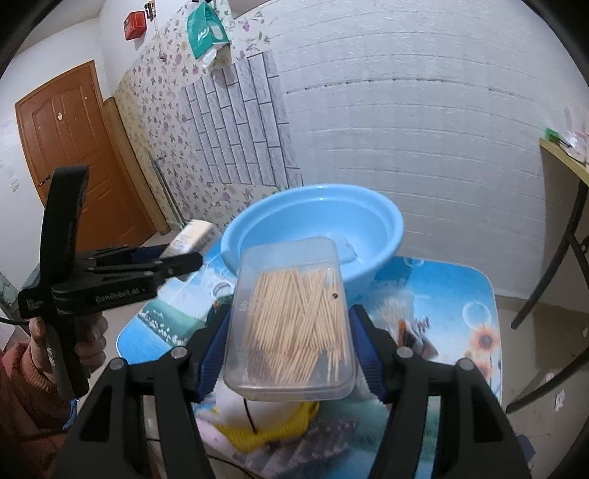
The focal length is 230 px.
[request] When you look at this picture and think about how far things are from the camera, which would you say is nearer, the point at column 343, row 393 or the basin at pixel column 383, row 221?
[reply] the point at column 343, row 393
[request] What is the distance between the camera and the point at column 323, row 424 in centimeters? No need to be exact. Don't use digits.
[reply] eighteen centimetres
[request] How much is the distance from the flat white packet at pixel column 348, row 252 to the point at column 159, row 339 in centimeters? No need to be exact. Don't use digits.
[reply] thirty-four centimetres
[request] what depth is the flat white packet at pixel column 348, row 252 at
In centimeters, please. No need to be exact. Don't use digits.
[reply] thirty-five centimetres
